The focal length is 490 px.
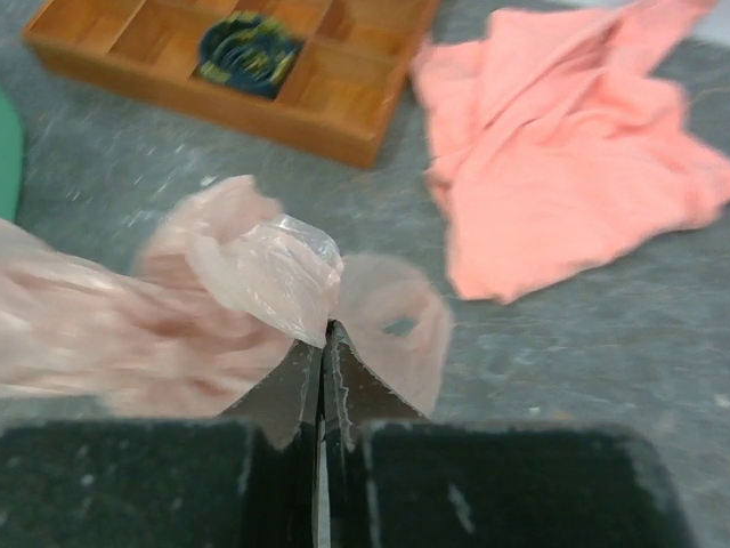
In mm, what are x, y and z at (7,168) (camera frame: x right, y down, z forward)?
(-302, -89, 391)

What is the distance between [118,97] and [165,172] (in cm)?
10.5

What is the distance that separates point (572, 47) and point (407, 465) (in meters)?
0.537

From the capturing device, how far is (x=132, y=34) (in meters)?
0.449

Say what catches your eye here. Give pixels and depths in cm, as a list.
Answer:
- bag [273, 271]: 9.5 cm

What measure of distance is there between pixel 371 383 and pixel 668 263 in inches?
16.64

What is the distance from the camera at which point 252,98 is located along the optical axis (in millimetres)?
411

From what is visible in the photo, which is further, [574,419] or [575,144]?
[575,144]

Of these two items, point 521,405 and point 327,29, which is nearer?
point 521,405

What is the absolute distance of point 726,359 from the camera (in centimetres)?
40.3

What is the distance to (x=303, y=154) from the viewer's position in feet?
1.477

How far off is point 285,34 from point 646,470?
0.467 meters

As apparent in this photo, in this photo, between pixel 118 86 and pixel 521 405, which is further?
pixel 118 86

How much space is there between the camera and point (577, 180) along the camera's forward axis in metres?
0.425

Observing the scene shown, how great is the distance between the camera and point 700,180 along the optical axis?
42.1cm

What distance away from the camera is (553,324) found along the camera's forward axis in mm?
403

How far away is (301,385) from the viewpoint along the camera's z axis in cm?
9.3

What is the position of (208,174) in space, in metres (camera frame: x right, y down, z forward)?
(-0.142, -0.090, 0.436)
